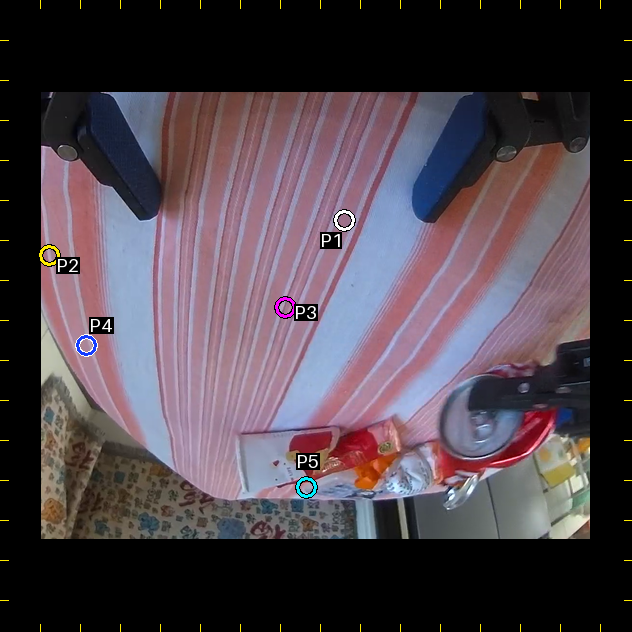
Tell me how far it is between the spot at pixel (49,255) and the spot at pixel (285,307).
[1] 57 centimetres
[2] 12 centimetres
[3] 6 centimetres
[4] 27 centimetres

[2] 12 centimetres

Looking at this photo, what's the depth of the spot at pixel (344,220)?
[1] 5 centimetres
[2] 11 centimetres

[2] 11 centimetres

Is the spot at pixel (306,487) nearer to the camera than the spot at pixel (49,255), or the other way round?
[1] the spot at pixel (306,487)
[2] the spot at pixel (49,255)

[2] the spot at pixel (49,255)

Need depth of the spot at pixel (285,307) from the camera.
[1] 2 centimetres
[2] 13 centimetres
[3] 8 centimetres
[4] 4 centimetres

[2] 13 centimetres

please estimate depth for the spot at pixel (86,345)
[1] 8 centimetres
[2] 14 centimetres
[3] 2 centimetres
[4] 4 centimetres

[2] 14 centimetres

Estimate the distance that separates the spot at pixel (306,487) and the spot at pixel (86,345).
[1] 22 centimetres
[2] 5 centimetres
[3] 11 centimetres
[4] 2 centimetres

[1] 22 centimetres

